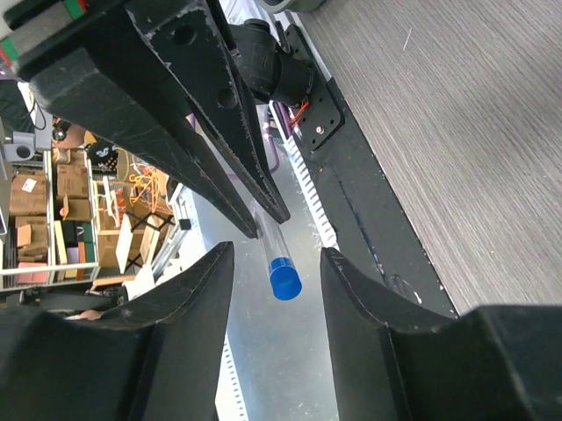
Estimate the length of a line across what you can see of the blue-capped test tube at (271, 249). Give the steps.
True span ≈ 1.1 cm
Edge pixels: (262, 252), (285, 246)
Apparent span = √((285 - 262)² + (252 - 246)²) = 24 px
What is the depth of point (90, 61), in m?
0.10
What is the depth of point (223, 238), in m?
0.70
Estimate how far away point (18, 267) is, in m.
3.20
